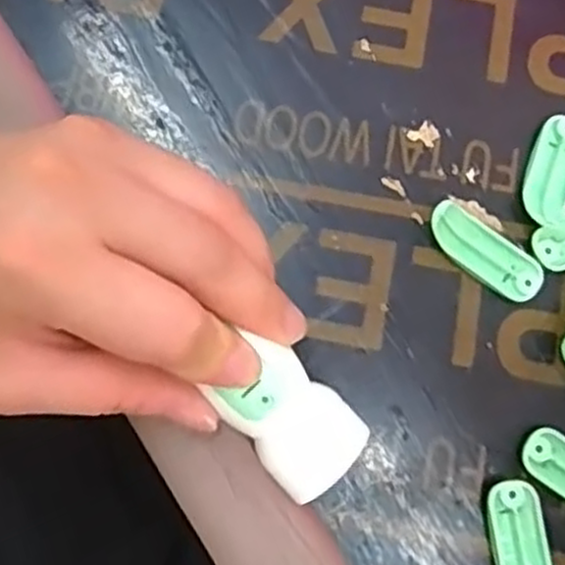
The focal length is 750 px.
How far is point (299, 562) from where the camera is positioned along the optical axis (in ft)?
0.757

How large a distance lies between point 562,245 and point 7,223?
0.568ft

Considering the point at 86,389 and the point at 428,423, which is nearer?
the point at 86,389

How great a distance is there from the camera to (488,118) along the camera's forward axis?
0.844 ft

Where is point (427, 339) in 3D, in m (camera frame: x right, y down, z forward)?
(0.047, 0.017, 0.252)

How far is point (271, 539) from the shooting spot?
23.2 centimetres

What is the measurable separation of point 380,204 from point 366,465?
0.272 feet

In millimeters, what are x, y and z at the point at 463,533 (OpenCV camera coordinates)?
(55, 75, 247)

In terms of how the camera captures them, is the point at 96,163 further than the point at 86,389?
No

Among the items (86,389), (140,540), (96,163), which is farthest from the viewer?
(140,540)

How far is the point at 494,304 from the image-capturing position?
0.830 ft

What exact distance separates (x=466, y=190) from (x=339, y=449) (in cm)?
9.7

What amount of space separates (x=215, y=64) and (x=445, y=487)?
0.158 m

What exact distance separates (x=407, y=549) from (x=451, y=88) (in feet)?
0.492

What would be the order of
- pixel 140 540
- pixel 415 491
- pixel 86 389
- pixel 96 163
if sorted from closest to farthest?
pixel 96 163
pixel 86 389
pixel 415 491
pixel 140 540

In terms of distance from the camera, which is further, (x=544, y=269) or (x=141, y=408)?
(x=544, y=269)

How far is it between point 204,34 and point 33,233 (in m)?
0.121

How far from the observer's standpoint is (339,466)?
0.720 feet

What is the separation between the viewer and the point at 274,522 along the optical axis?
0.763 feet

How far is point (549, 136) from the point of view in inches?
9.96

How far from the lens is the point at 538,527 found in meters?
0.239

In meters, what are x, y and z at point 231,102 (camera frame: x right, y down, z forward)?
(-0.018, -0.063, 0.254)

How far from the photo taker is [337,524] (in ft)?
0.797
